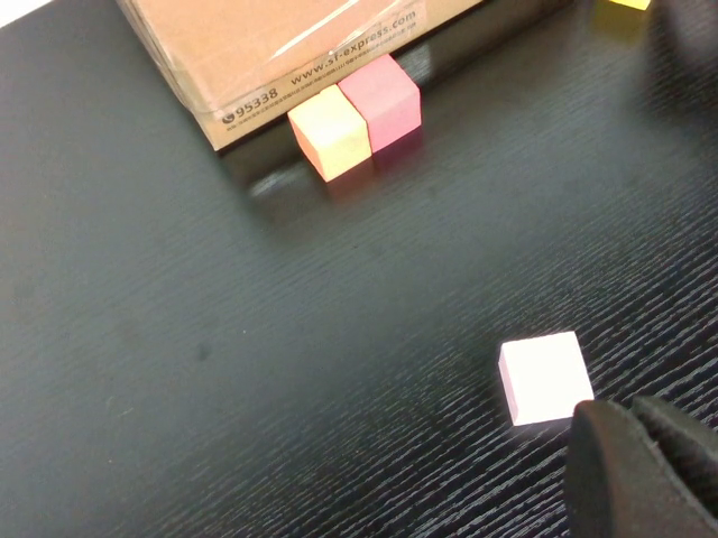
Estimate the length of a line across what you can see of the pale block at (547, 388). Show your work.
Actual size ≈ 4.1 cm
Edge pixels: (535, 338), (555, 419)
Apparent size = √((555 − 535)² + (419 − 338)²) = 83 px
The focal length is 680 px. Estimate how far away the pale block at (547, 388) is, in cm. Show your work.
Distance = focal length × actual size / apparent size = 680 × 4.1 / 83 = 33.6 cm
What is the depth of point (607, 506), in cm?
8.9
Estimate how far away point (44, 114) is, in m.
0.495
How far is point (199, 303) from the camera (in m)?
0.411
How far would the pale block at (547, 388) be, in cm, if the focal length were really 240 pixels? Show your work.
Distance = focal length × actual size / apparent size = 240 × 4.1 / 83 = 11.9 cm
